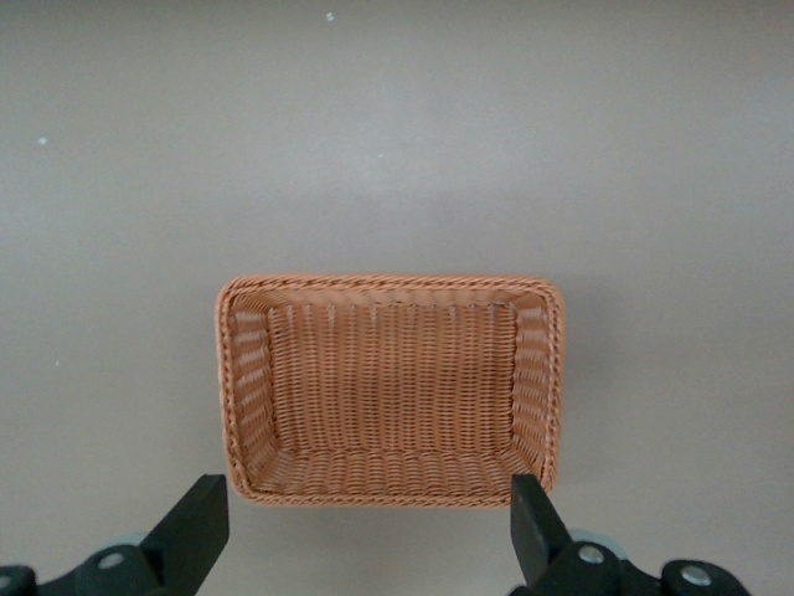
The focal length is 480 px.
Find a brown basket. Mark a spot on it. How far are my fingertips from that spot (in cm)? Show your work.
Where the fingertips would meet: at (370, 485), depth ≈ 16.4 cm
Brown basket: at (376, 390), depth ≈ 54.0 cm
Ahead = object depth − fingertip depth = 54.0 − 16.4 = 37.6 cm
Right of the fingertips ≈ -1.7 cm
Down from the fingertips ≈ 3.5 cm
Total distance = √(ahead² + right² + down²) = √(37.6² + (-1.7)² + 3.5²) = 37.8 cm
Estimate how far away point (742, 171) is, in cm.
50.6
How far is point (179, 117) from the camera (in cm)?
50.3
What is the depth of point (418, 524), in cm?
57.3
